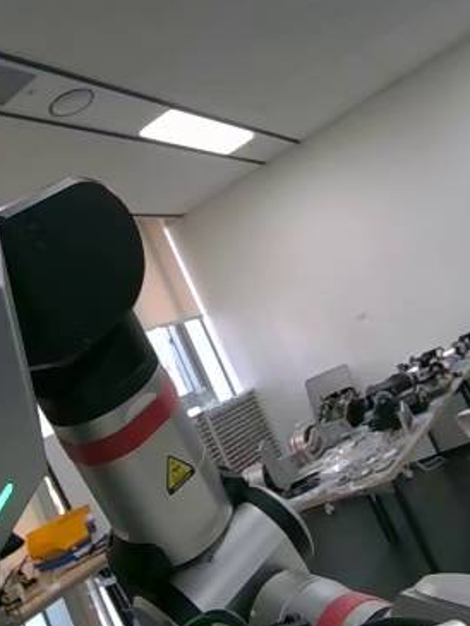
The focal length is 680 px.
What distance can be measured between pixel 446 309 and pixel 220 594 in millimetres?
4471

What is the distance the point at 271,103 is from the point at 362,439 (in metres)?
2.33

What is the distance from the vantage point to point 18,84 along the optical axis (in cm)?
281.2

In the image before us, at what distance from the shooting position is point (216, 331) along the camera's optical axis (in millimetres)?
5572

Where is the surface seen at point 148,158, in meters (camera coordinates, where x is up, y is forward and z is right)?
(0.976, 4.189, -0.546)

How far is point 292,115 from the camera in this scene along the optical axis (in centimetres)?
453.3

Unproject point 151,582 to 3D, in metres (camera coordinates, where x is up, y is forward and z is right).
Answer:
(-0.186, 0.477, -0.058)

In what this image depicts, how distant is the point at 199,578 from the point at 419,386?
287.6 cm

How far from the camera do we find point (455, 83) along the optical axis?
180.90 inches

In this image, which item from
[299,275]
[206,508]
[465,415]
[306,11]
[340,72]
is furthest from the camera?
[299,275]

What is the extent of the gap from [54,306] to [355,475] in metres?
2.08

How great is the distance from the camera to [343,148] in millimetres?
4995

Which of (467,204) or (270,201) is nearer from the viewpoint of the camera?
(467,204)

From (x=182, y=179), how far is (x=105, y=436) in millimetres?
4476

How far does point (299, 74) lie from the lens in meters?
3.99

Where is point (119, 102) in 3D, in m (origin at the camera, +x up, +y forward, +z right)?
(1.071, 3.340, -0.586)

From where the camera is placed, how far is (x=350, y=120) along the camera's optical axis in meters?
4.96

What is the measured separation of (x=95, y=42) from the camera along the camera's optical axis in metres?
2.76

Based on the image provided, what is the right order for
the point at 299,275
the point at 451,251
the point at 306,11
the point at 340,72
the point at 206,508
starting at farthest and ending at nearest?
the point at 299,275 → the point at 451,251 → the point at 340,72 → the point at 306,11 → the point at 206,508

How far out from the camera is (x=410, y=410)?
9.395 ft

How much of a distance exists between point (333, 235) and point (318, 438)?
2363 millimetres

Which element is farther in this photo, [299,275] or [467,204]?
[299,275]

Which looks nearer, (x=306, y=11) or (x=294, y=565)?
(x=294, y=565)
